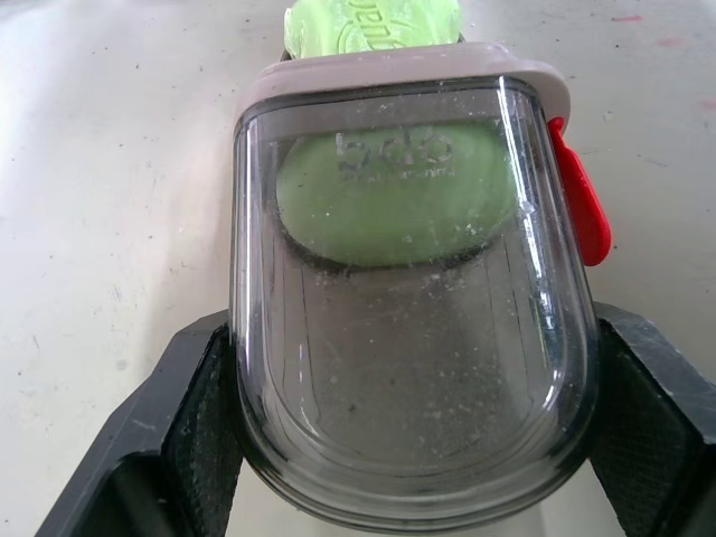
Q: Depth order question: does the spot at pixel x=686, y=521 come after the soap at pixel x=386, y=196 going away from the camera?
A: Nope
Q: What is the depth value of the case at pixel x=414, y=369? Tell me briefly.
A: Seen from the camera, the case at pixel x=414, y=369 lies at a depth of 7.6 centimeters.
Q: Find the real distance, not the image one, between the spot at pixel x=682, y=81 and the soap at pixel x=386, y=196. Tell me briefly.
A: distance from the spot at pixel x=682, y=81 to the soap at pixel x=386, y=196 is roughly 15.3 centimeters
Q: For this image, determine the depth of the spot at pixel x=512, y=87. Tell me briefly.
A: The spot at pixel x=512, y=87 has a depth from the camera of 8.8 centimeters.
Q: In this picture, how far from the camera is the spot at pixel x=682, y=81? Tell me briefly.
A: From the lens, the spot at pixel x=682, y=81 is about 16.5 centimeters away.
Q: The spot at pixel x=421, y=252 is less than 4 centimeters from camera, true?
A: Nope
